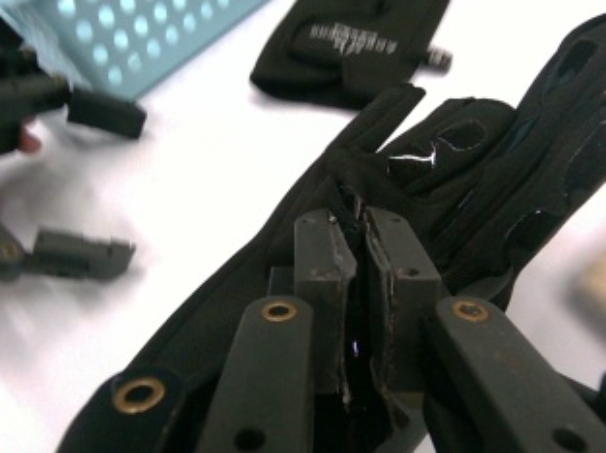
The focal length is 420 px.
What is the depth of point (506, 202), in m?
0.114
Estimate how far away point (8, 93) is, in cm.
20.3
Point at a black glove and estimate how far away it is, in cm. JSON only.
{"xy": [347, 51], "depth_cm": 23.4}
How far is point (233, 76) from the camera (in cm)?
26.9
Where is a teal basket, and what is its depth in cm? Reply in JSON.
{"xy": [113, 37], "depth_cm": 24.5}
